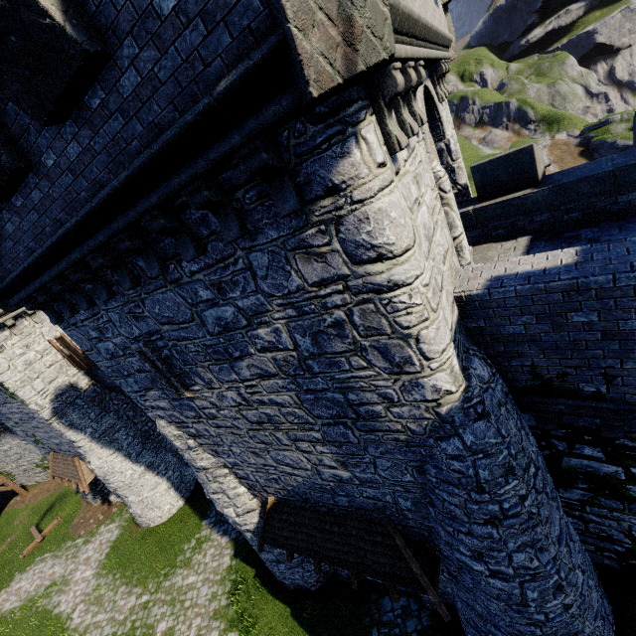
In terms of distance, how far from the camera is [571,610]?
6629mm

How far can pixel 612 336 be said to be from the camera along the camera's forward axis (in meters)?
4.65

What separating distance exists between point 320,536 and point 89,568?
1899 cm

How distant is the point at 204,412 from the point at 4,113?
22.7ft

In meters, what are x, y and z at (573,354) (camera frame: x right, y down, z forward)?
(4.12, 0.58, 5.12)

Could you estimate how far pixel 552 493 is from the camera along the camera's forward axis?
6.57 metres

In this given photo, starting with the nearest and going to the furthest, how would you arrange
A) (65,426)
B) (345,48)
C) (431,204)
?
(345,48) < (431,204) < (65,426)

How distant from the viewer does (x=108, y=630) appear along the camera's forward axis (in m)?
15.2

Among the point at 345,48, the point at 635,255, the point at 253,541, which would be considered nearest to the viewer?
the point at 345,48

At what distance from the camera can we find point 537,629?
6902 millimetres

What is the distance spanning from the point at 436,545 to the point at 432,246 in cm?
723

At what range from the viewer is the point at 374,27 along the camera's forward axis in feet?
8.57

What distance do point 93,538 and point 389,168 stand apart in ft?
94.2

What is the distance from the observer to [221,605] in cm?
1371

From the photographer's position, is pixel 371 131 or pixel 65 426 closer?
pixel 371 131

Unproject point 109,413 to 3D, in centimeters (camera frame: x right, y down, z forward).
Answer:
(-1199, 552, 1831)

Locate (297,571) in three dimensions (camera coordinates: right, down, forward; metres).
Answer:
(-0.80, 9.92, 12.43)

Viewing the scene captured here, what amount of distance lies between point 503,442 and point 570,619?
5375 mm

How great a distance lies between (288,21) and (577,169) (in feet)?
25.9

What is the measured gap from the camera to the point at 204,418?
8.81 metres

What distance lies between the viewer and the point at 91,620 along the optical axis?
16.1 meters

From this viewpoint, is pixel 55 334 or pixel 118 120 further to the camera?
pixel 55 334

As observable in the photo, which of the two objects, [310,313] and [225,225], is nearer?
[225,225]
